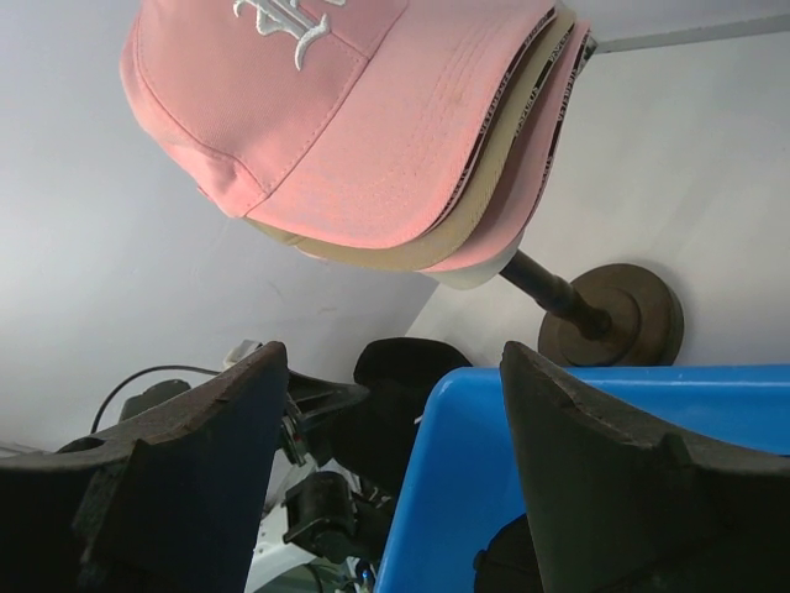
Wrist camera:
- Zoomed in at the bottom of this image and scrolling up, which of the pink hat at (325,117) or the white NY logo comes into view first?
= the pink hat
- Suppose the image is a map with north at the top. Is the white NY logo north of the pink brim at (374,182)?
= yes
